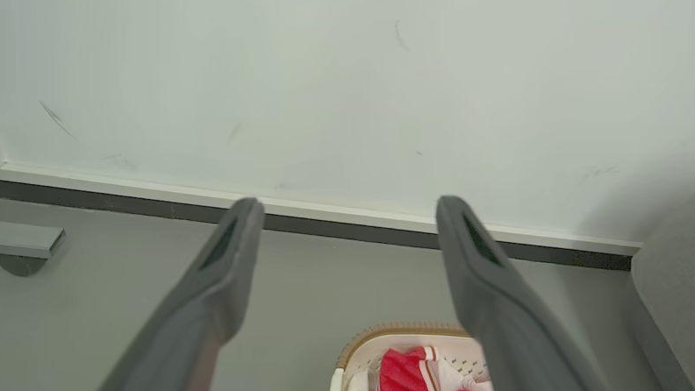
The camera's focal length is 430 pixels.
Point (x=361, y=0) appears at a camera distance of 20.4 inches.
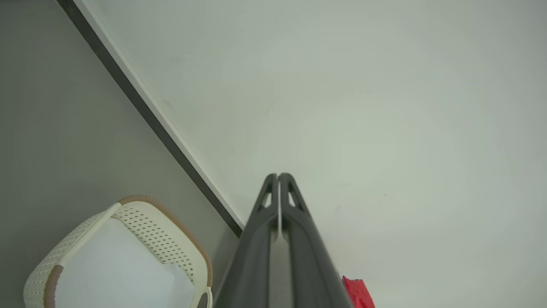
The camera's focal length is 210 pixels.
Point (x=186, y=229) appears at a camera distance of 18.6 inches.
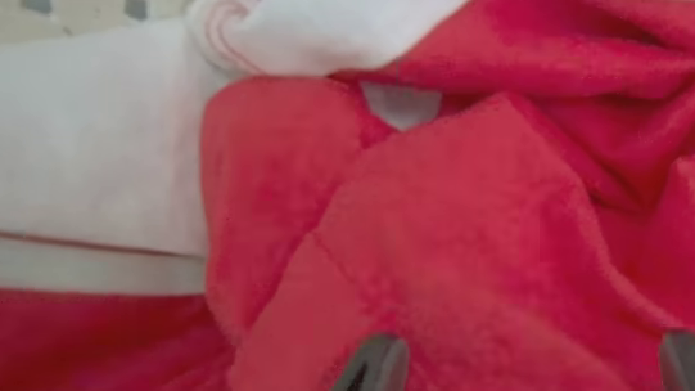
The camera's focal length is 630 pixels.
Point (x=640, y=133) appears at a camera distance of 5.1 inches.
